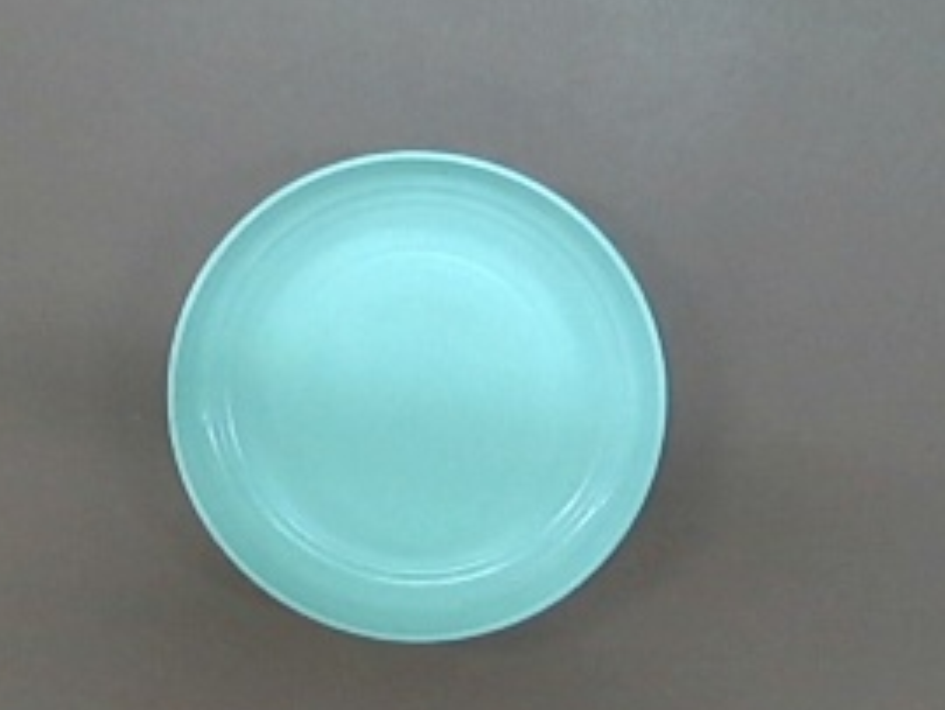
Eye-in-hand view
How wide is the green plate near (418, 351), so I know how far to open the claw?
around 19.5 cm

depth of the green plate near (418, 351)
around 54.9 cm

